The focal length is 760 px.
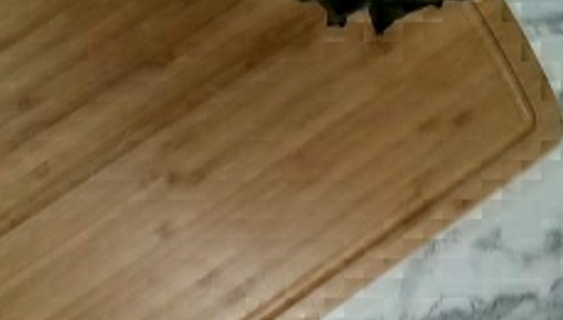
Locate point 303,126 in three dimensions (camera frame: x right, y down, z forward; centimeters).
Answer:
(1.3, -1.9, 43.3)

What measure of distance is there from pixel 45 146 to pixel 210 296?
0.124 m

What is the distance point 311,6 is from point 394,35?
0.169 feet

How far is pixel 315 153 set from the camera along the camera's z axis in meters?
0.432

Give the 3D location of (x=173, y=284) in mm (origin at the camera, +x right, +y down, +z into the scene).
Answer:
(-59, 68, 414)

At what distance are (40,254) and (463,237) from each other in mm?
240

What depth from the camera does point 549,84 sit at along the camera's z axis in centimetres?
45.4

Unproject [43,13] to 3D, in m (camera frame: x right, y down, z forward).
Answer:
(-0.137, -0.084, 0.427)

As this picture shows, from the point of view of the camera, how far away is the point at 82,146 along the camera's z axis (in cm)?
41.9

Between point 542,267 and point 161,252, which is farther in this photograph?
point 542,267

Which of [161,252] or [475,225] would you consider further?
[475,225]

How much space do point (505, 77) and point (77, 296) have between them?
0.895 ft

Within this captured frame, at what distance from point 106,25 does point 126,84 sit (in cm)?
3.7

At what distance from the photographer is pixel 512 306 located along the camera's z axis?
0.447m

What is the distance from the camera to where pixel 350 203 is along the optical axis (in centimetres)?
43.1

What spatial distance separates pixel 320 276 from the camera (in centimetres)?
42.4

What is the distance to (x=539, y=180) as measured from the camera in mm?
459

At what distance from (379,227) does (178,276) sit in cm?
11.6

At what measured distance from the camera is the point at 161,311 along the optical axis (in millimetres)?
412

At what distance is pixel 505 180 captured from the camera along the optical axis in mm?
446
